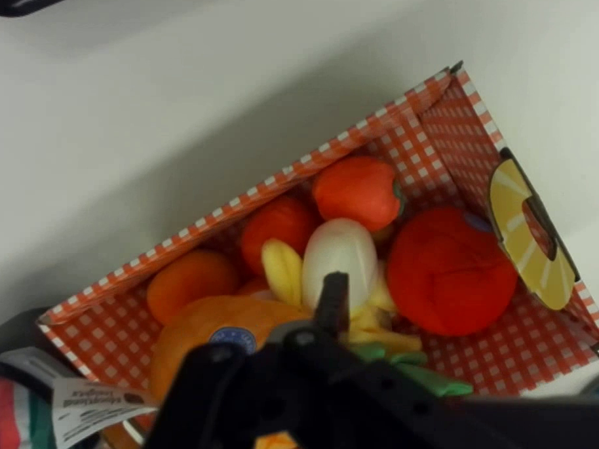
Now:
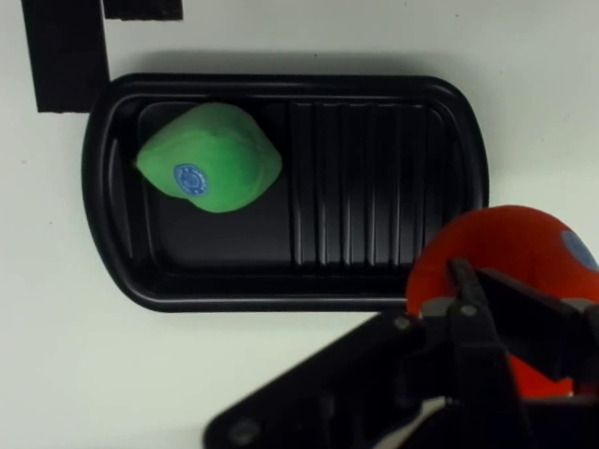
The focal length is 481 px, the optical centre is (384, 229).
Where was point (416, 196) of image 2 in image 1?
out of view
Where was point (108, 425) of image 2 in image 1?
[56, 201]
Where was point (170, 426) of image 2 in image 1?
[117, 181]
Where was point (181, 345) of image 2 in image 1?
[84, 77]
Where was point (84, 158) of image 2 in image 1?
out of view
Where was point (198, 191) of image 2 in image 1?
out of view
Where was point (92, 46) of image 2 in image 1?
out of view
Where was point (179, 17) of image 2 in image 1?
out of view
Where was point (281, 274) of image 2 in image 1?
out of view
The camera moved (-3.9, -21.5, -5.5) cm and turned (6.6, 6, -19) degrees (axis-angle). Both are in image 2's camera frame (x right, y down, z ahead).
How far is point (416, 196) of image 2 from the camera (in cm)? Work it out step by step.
In image 1: out of view, so can't triangulate
Depth by eye ~ 33.4 cm
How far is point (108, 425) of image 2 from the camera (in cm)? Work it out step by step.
In image 1: (56, 201)
Lens distortion: small
Without the rotation = (56, 201) rotated by (-6.6, -6, 19) degrees = (3, 135)
Shift in y = 135 - 425 = -290 px
Pixels from centre = 135 - 229 = -94 px
Depth = (focal length * move down - pixels from centre * move ahead) / shift = (481 * (-21.5) - (-94) * (-5.5)) / (-290) = (-10341.5 - 517) / (-290) = -10858.5 / (-290) = 37.4 cm
